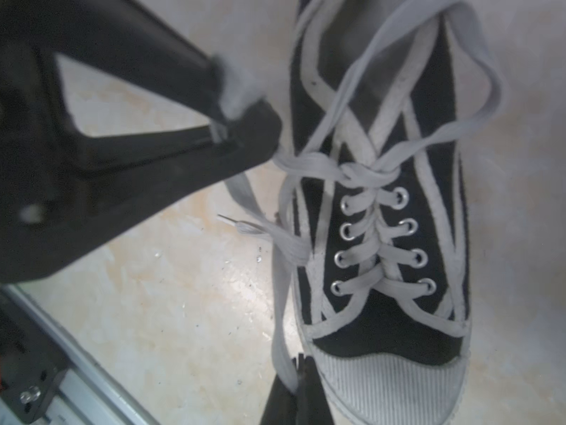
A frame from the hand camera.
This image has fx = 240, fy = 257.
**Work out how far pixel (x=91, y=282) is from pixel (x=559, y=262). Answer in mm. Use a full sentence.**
The Euclidean distance from pixel (x=91, y=282) to pixel (x=559, y=262) measures 337 millimeters.

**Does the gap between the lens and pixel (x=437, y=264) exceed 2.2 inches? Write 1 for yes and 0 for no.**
1

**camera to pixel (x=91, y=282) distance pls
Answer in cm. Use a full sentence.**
The distance between the lens and pixel (x=91, y=282) is 21.2 centimeters.

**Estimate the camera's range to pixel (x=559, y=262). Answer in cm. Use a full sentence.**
Seen from the camera, pixel (x=559, y=262) lies at a depth of 12.6 centimeters.

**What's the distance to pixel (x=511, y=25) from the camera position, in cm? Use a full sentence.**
The camera sees pixel (x=511, y=25) at a depth of 13.7 centimeters.

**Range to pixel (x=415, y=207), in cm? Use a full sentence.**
The z-distance from the camera to pixel (x=415, y=207) is 9.3 centimeters.

